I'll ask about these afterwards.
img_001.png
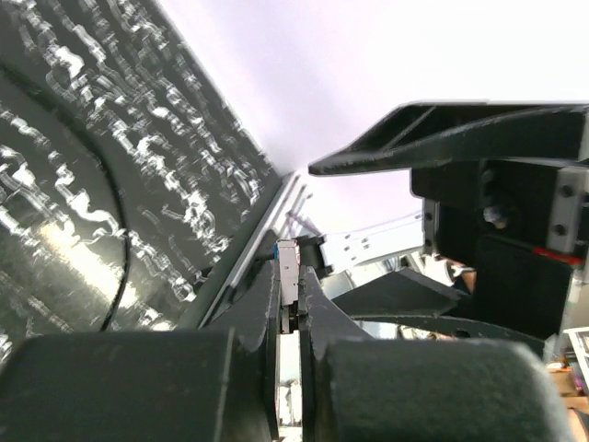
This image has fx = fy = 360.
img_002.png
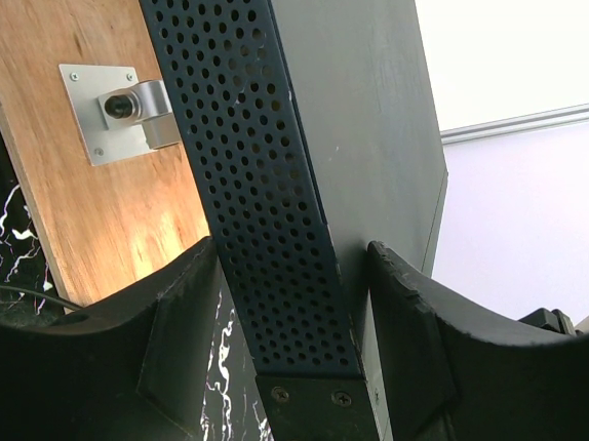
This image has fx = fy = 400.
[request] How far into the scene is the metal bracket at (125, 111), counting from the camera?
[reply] Estimated at 15.3 in.
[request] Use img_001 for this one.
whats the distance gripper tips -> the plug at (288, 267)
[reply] Approximately 0.3 in.
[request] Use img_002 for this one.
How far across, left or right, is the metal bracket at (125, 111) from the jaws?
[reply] About 6.7 in left.
